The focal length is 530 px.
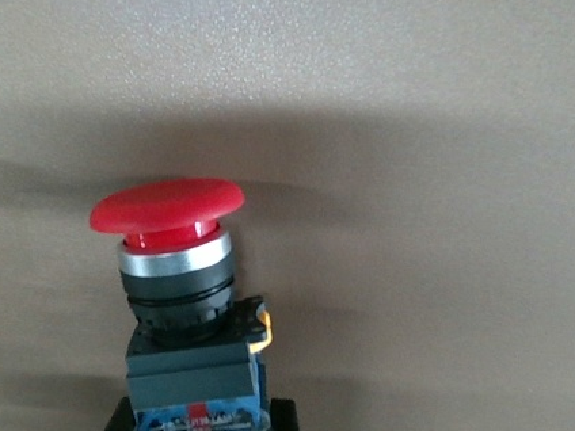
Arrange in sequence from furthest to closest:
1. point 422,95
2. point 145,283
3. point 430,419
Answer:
1. point 430,419
2. point 422,95
3. point 145,283

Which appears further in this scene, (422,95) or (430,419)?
(430,419)

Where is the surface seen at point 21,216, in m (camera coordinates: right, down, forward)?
(-0.077, 0.000, 0.145)

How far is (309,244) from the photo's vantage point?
151 millimetres

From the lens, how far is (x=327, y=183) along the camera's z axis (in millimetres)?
147

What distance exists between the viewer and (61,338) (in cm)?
15.3

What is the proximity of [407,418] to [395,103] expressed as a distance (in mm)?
95

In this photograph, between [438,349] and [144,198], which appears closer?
[144,198]

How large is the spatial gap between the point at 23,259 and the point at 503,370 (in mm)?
147

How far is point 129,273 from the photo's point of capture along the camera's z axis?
4.88 inches

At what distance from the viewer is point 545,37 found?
142 mm

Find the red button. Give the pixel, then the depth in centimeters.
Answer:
(176, 321), 12.6 centimeters

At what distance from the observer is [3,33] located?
0.135 metres

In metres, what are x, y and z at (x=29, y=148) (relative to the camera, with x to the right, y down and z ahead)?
(-0.072, -0.019, 0.142)

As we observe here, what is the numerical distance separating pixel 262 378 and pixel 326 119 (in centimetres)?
7.3

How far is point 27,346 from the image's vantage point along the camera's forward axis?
15.4 cm

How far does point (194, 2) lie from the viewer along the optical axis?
136 mm

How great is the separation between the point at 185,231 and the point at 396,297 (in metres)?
0.067
